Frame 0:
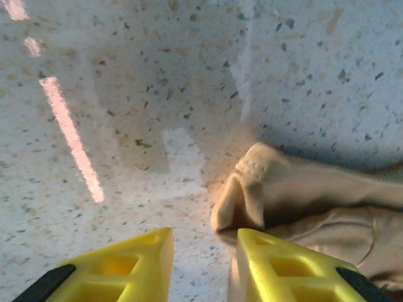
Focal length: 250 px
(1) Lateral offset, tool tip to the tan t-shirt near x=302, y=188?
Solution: right by 4.4 cm
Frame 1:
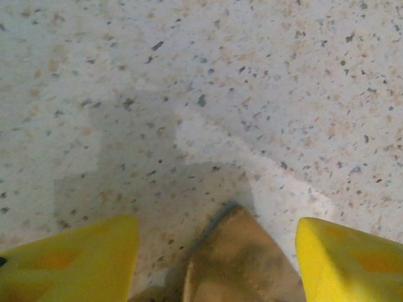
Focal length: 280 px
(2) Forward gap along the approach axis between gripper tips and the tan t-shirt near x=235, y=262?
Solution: 0.8 cm
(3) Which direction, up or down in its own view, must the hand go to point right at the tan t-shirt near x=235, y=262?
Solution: down
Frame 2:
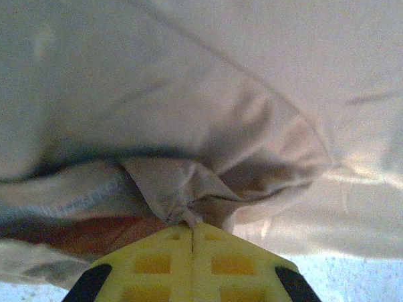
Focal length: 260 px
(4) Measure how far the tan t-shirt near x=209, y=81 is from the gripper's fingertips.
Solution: 5.7 cm
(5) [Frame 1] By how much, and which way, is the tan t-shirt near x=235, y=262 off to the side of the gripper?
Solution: right by 0.7 cm
